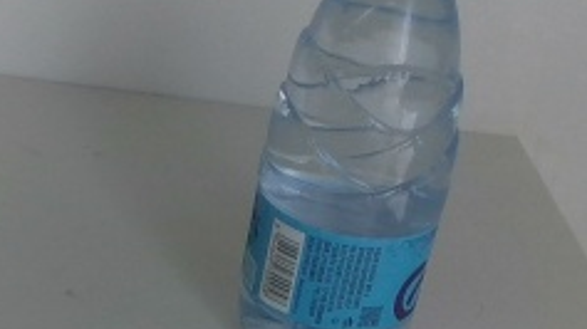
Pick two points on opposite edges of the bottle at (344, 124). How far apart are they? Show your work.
Actual size ~ 6.2 cm
Opposite edges: (275, 109), (456, 149)
Size in the image = sqrt((456 - 275)**2 + (149 - 109)**2) = 185 px
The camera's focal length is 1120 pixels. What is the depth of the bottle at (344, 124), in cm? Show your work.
Distance = focal length * actual size / size in the image = 1120 * 6.2 / 185 = 37.5 cm
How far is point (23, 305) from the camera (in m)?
0.439
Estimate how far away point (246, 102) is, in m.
0.646
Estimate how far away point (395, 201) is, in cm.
37.3
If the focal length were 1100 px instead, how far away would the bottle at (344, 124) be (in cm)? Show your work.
Distance = focal length * actual size / size in the image = 1100 * 6.2 / 185 = 36.9 cm
